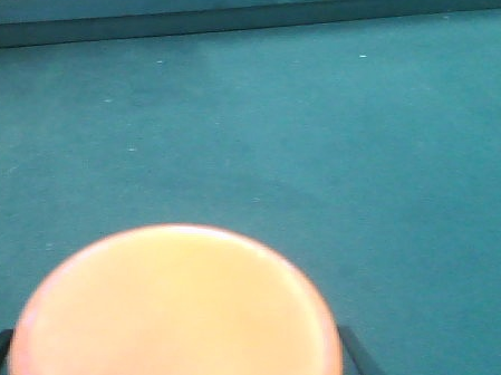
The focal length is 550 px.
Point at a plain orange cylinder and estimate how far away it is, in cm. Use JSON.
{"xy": [175, 362], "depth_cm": 8.0}
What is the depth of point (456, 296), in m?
0.521
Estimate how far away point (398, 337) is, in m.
0.487
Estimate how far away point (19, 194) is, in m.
0.626
